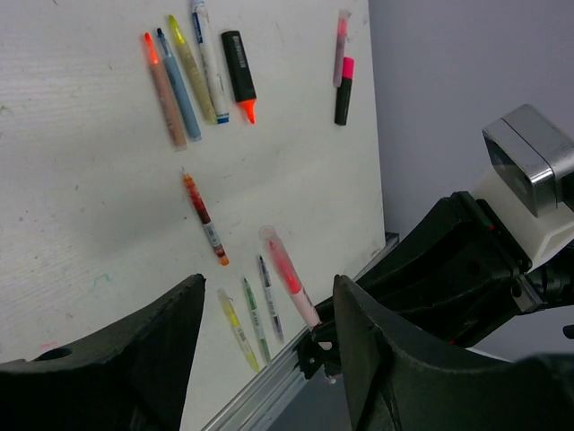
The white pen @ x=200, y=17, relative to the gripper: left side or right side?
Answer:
left
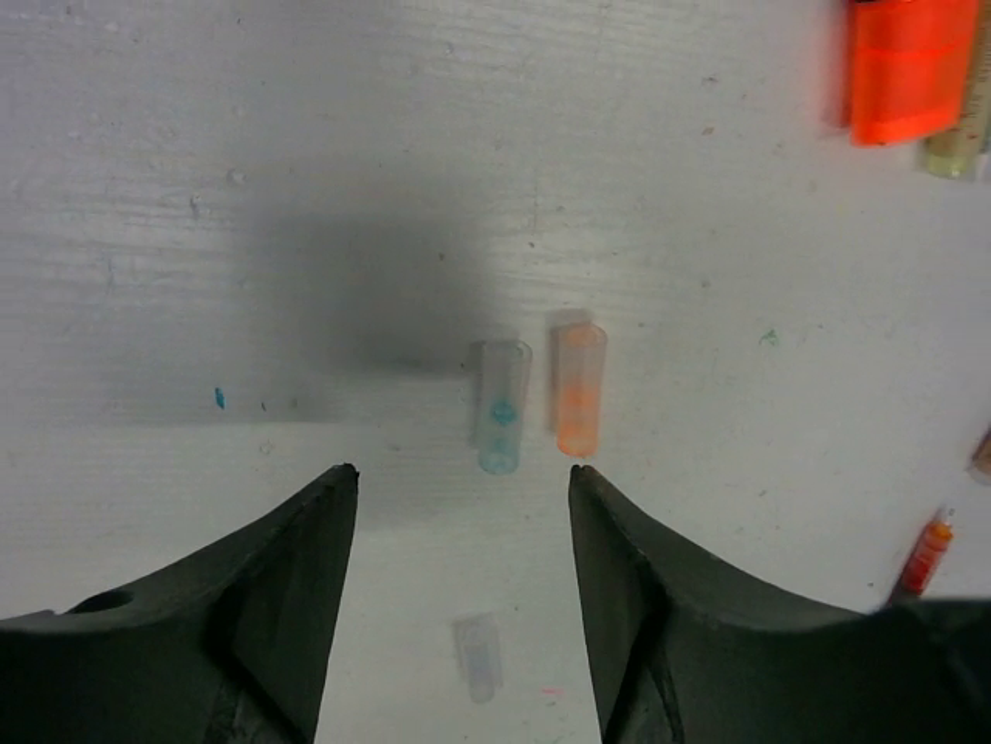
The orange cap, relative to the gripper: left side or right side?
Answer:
right
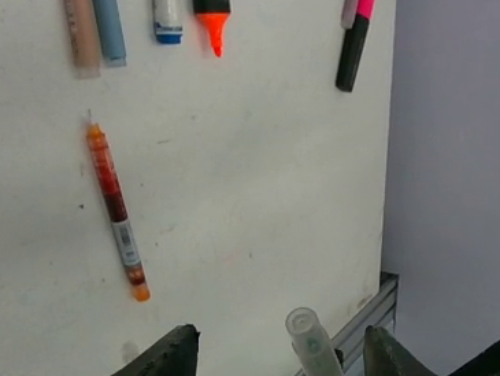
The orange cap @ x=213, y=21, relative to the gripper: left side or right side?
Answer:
left
